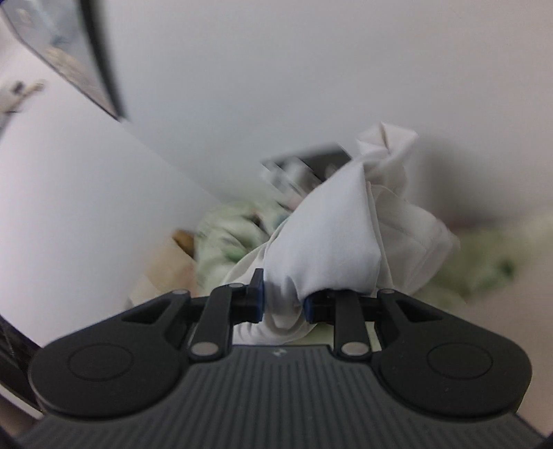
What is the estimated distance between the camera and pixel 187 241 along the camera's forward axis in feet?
4.139

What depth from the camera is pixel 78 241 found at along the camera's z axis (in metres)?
1.088

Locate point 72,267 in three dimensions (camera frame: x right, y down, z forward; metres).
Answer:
(-1.171, 0.293, 1.069)

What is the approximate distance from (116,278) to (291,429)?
4.934 feet

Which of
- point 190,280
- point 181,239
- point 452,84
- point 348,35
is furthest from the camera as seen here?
point 181,239

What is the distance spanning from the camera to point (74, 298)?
107.4cm

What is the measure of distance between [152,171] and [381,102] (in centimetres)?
128.3

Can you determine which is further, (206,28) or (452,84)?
(206,28)

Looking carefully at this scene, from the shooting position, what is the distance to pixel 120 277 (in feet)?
3.925

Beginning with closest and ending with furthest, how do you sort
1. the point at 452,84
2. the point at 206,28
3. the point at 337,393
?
the point at 337,393, the point at 452,84, the point at 206,28

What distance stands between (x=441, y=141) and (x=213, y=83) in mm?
393

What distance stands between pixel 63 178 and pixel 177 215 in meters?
0.724

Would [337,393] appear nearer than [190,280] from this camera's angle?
Yes

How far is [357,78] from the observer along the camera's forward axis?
263 mm

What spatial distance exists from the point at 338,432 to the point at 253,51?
387mm

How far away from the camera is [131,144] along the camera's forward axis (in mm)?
1194

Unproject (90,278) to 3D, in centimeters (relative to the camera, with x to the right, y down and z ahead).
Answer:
(-106.7, 35.7, 112.0)

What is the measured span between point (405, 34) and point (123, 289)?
5.079ft

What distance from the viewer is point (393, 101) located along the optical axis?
26.2 cm

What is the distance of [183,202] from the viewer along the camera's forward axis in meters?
1.339

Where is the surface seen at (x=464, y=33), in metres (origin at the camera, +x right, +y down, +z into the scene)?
(0.159, -0.157, 0.136)

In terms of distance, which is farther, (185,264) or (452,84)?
(185,264)

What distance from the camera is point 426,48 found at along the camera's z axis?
177 millimetres
